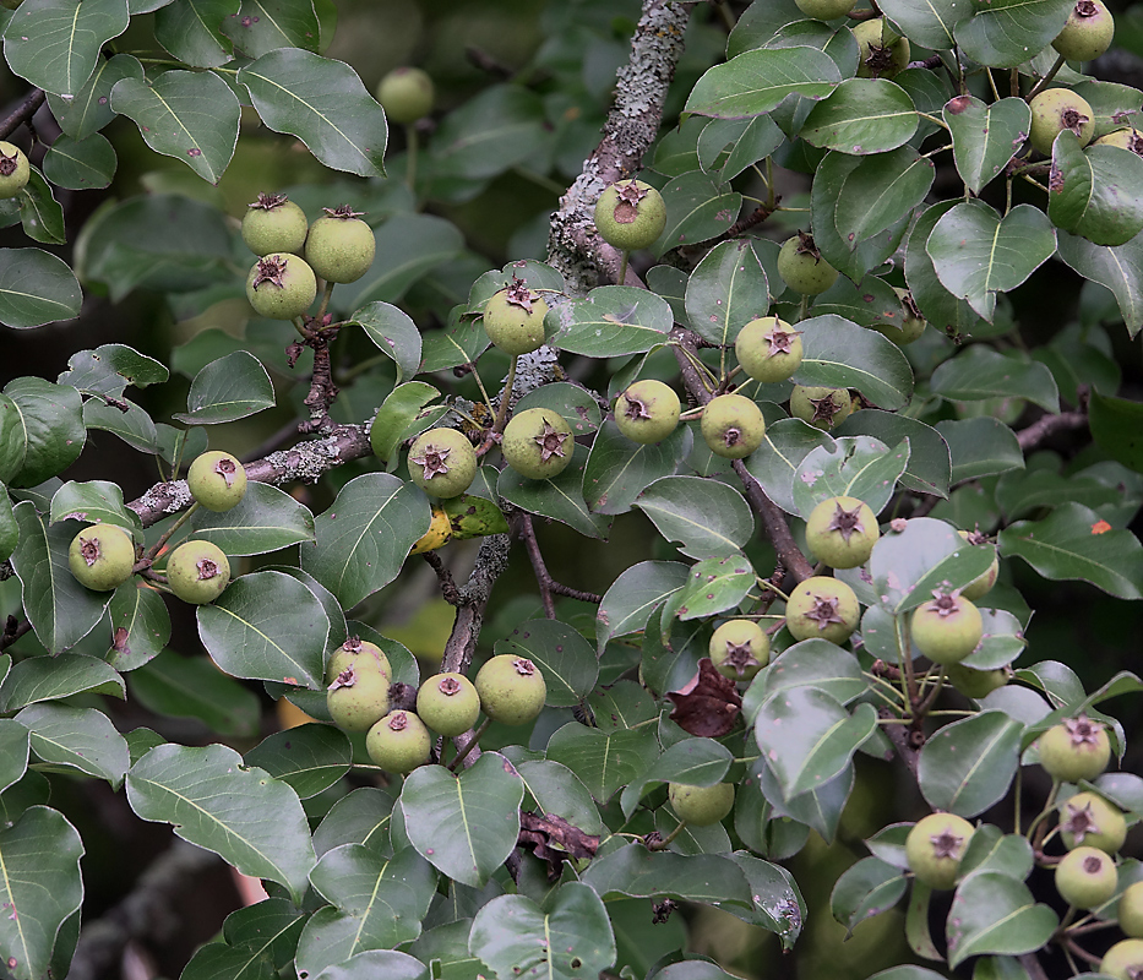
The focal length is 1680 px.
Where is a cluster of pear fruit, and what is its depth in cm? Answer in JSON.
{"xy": [434, 701], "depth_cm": 53.7}
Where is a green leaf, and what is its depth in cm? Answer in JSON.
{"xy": [226, 811], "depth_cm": 53.1}
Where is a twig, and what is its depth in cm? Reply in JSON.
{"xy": [537, 564], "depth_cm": 65.6}
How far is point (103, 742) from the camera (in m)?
0.53
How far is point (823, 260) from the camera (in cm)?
59.7
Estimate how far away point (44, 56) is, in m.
0.57
